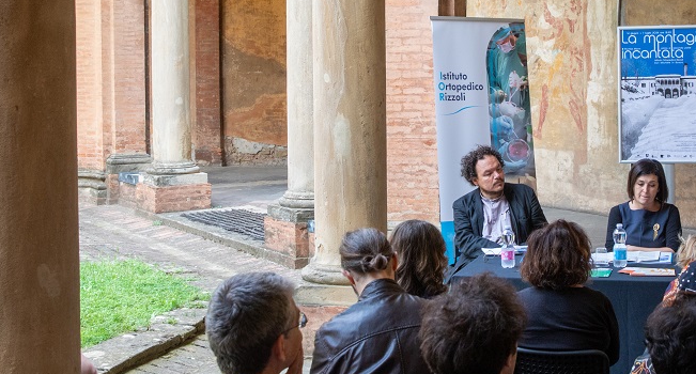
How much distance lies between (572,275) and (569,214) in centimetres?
997

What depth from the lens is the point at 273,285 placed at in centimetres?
297

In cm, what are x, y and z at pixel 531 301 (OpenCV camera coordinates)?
(70, 44, 453)

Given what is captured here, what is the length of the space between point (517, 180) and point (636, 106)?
115 centimetres

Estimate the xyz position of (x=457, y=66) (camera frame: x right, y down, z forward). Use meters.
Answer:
(0.78, -0.85, 8.52)

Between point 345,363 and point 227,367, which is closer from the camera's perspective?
point 227,367

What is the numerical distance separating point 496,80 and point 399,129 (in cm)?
219

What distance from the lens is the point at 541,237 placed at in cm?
456

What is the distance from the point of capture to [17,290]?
3.40m

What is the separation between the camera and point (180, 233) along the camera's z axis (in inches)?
548

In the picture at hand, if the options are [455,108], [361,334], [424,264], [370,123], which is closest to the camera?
[361,334]

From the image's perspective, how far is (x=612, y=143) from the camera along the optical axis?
1397 centimetres

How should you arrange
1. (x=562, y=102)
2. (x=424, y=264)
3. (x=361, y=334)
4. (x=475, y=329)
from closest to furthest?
1. (x=475, y=329)
2. (x=361, y=334)
3. (x=424, y=264)
4. (x=562, y=102)

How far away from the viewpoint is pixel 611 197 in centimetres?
1401

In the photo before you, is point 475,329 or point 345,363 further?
point 345,363

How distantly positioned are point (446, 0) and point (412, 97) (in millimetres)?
929

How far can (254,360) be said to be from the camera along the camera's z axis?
287 centimetres

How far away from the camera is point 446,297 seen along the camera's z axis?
9.49ft

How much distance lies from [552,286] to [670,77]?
4.88 metres

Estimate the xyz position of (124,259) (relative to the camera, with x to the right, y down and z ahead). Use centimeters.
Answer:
(-221, 72, 1179)

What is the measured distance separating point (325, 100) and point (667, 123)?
3135 millimetres

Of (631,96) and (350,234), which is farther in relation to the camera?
(631,96)

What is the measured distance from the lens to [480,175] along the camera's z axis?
6977 mm
